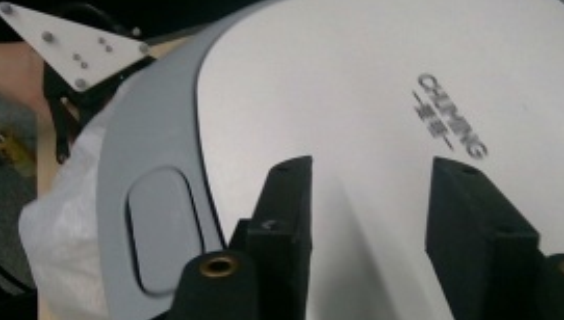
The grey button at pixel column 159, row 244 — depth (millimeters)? 133
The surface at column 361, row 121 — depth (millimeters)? 146
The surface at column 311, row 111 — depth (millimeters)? 151
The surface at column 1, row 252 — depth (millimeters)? 1175
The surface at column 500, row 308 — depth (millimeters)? 69
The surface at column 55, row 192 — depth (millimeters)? 168
